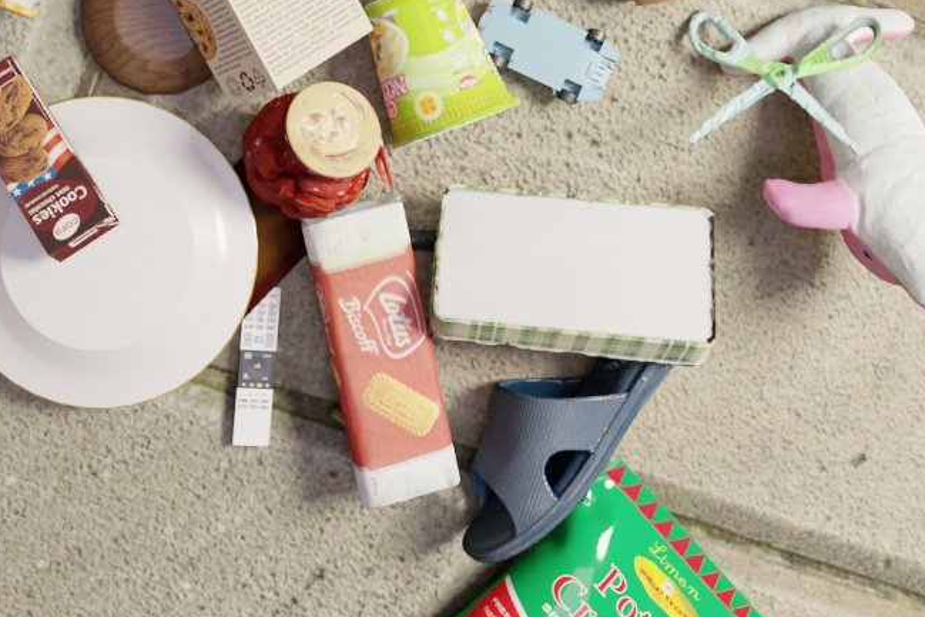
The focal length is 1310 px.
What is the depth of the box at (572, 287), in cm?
96.4
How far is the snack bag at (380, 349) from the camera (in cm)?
97.7
